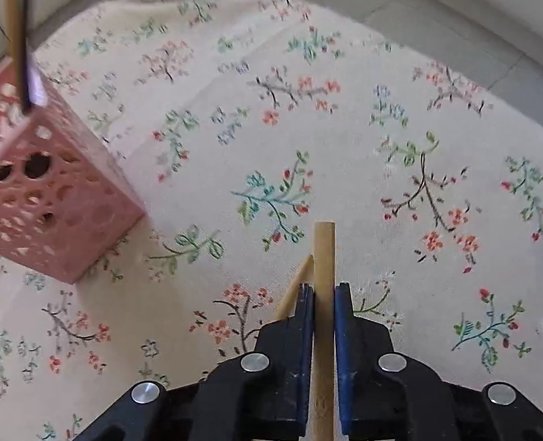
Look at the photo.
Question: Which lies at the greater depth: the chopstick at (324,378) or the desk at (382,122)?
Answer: the desk

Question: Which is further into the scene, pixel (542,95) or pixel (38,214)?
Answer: pixel (542,95)

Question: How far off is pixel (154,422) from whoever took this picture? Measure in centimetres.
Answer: 6.2 centimeters

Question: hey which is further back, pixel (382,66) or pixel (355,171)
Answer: pixel (382,66)

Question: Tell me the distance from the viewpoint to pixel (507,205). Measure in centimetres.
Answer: 16.4 centimeters

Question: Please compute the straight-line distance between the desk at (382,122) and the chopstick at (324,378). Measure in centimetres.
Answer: 15.0 centimeters

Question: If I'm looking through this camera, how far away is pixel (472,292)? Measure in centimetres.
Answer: 15.1 centimeters

